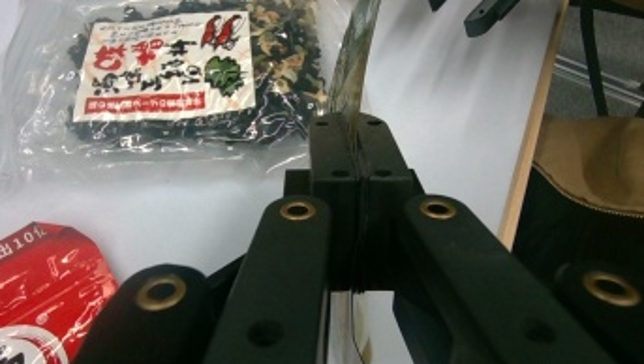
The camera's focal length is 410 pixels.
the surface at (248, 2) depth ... 0.331 m
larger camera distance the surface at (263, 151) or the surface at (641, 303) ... the surface at (263, 151)
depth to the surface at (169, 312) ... 0.058 m
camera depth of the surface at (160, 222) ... 0.258 m
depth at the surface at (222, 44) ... 0.297 m
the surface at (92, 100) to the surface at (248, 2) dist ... 0.146 m
